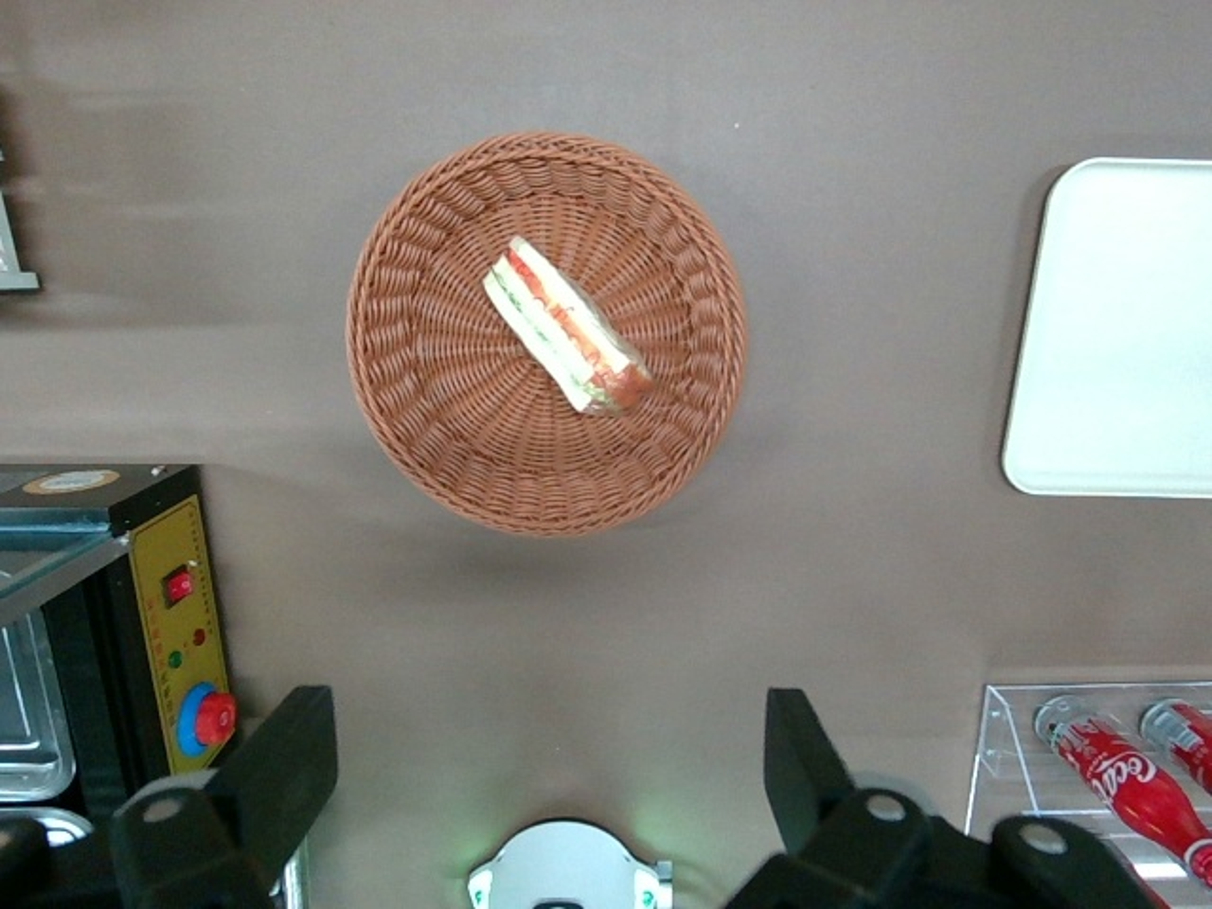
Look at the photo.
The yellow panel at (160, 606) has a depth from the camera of fifty-five centimetres.
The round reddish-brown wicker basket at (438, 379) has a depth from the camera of fifty-nine centimetres.
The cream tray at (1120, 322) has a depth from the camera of fifty-nine centimetres.
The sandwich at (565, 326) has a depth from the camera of forty-nine centimetres.
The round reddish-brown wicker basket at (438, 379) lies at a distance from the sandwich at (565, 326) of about fifteen centimetres.
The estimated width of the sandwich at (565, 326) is five centimetres.
